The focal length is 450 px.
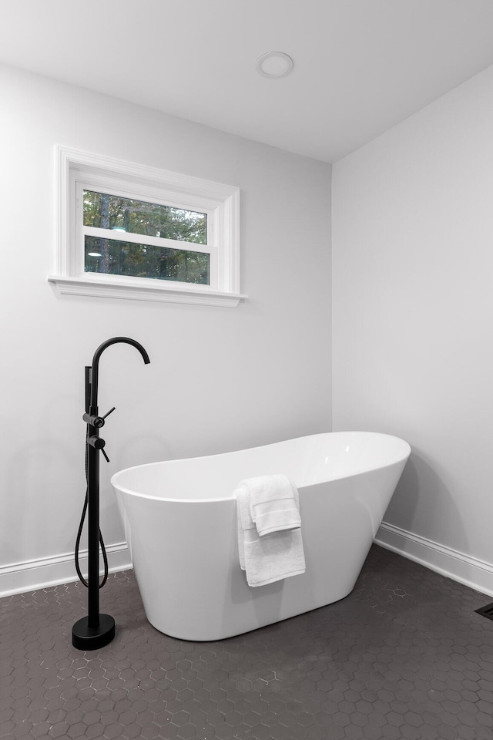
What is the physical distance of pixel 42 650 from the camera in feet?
5.78

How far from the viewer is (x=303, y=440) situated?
2.82m

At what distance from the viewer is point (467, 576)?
7.59ft

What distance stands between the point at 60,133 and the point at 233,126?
40.2 inches

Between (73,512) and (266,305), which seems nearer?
(73,512)

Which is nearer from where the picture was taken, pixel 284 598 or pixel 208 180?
pixel 284 598

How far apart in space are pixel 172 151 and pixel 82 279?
950 mm

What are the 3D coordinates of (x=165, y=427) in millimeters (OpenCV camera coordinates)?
(-472, 333, 2586)

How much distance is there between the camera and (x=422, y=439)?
2590 millimetres

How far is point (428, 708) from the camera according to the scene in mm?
1468

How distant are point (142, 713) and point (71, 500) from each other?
1.15 meters

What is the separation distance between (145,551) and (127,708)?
0.49 m

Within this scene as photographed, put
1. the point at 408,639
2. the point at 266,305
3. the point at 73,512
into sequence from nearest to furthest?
the point at 408,639 < the point at 73,512 < the point at 266,305

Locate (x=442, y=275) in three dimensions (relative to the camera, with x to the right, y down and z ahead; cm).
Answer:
(109, -52, 247)

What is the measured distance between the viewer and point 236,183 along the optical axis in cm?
284

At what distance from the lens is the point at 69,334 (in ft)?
7.63

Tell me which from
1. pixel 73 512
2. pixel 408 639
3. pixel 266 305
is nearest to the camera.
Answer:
pixel 408 639

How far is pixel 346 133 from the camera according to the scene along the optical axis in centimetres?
285

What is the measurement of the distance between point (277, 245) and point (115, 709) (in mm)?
2587

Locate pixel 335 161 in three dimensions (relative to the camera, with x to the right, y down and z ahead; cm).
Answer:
(65, -152, 324)

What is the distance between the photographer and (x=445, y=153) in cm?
245

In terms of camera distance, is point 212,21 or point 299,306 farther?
point 299,306

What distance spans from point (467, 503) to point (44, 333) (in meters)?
2.37
